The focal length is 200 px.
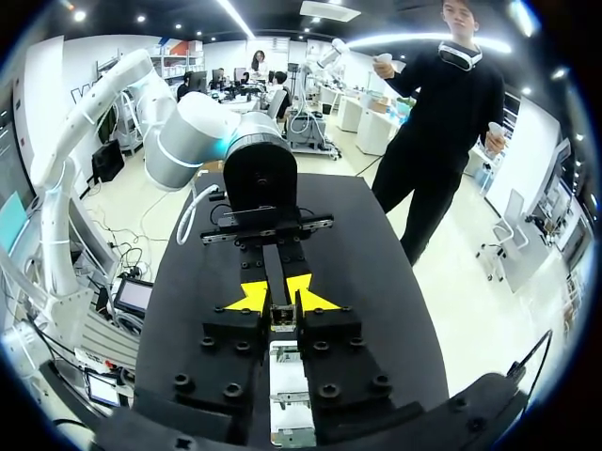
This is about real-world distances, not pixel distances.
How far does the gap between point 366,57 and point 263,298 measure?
21.738ft

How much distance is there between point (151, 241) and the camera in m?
1.384

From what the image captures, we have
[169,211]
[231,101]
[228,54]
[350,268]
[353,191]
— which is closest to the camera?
[350,268]

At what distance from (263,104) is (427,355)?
2.913 m

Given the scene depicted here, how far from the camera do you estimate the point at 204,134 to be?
0.263 meters

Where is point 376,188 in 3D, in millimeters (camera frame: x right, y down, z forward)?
(488, -174, 1037)

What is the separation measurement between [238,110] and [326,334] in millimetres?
2088

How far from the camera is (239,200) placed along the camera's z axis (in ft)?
0.599

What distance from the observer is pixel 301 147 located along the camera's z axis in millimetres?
2525

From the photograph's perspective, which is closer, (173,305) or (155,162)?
(155,162)

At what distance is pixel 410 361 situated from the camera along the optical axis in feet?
0.928

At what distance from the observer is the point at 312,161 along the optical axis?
254.4cm

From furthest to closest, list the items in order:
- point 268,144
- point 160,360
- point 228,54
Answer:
point 228,54
point 160,360
point 268,144

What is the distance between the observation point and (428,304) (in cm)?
113.2

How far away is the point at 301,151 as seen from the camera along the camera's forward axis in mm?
2495

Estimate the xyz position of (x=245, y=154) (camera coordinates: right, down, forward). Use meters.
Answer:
(-0.037, -0.054, 0.158)

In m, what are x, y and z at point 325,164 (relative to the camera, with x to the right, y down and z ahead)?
(0.468, -0.708, 2.496)

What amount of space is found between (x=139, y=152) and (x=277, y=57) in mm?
4229

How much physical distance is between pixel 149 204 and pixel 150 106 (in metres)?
1.852

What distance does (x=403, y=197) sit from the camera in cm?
97.6

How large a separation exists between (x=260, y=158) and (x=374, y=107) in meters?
3.154

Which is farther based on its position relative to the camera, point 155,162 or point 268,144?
point 155,162
